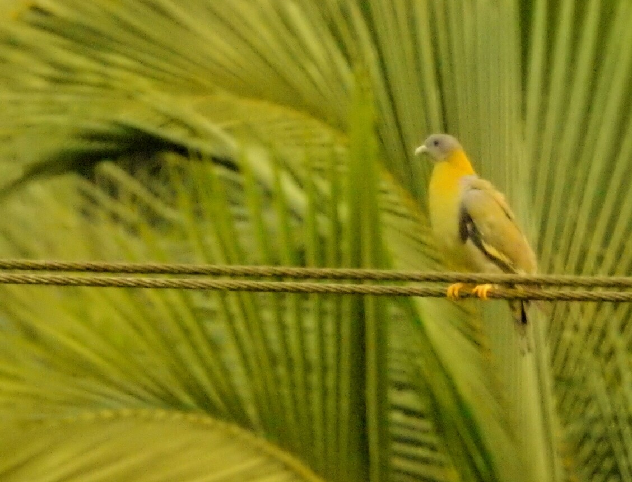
The scene depth at the bird is 6.1 feet.
The distance of the bird near 473,221 from the surface at 435,384 is about 1.4 feet.
The image puts the surface at 435,384 at a depth of 4.8 feet.
The surface at 366,15 lies at a distance from the surface at 22,181 of about 1.8 feet.
